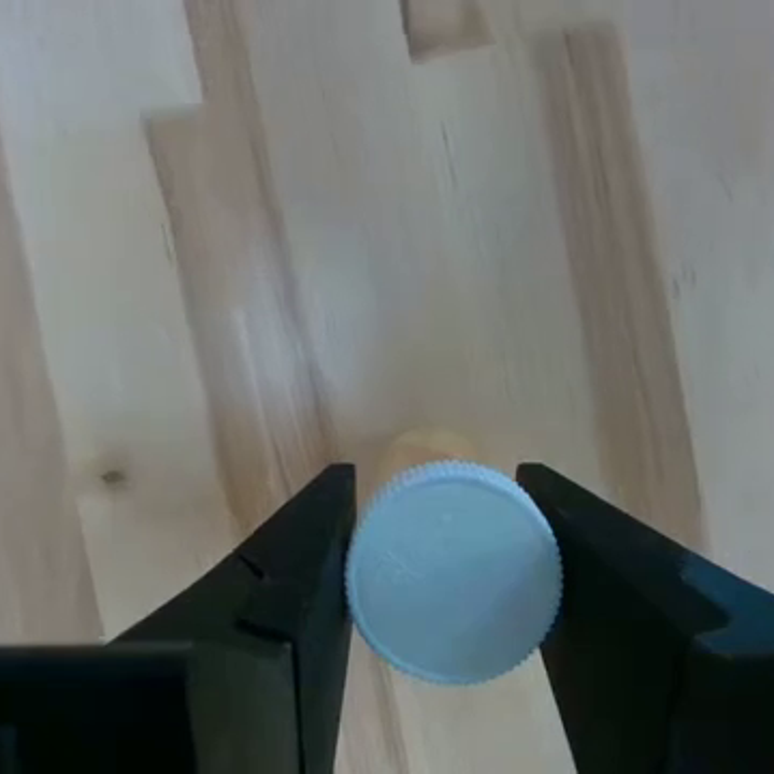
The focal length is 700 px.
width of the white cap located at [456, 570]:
25 mm
